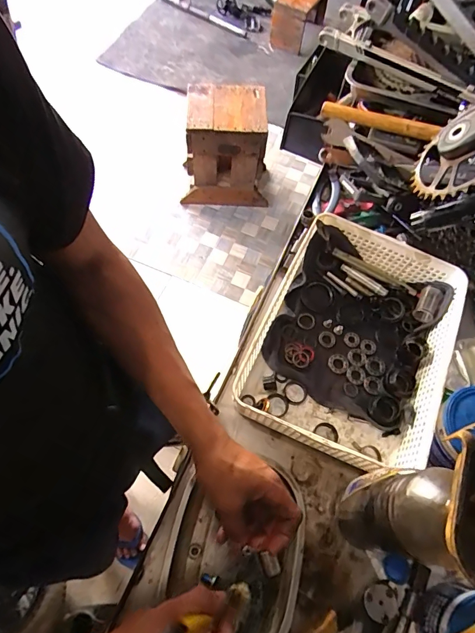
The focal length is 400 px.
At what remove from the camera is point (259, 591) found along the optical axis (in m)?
0.475

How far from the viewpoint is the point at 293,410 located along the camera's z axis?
57.2 centimetres

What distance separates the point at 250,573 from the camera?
1.582 feet

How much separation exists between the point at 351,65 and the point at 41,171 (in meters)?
0.749

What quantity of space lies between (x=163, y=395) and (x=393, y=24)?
2.476ft

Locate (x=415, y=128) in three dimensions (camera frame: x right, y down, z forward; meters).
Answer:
(0.331, -0.348, 0.752)

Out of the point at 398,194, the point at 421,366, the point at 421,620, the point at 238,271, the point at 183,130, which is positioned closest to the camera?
the point at 421,620

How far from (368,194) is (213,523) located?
57.7 cm

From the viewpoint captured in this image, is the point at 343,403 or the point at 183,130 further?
the point at 183,130

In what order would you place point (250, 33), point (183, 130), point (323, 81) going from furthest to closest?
1. point (250, 33)
2. point (183, 130)
3. point (323, 81)

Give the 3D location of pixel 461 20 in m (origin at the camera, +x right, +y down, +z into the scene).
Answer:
(0.416, -0.551, 0.756)

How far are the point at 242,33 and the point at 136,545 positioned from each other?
2.579 m

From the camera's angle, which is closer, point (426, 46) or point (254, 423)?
point (254, 423)

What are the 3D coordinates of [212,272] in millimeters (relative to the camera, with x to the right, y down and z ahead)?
(-104, -180, 1678)

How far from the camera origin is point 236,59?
230.5 centimetres

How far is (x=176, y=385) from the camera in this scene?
17.20 inches

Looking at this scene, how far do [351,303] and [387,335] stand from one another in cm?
7.3

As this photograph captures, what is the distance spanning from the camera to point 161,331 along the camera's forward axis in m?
0.448

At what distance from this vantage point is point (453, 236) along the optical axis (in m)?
0.656

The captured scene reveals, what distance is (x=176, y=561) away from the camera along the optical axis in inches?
18.82

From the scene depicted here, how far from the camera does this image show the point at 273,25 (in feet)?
7.484

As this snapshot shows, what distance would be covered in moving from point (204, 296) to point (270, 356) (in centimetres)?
107.4

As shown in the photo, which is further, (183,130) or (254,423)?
(183,130)
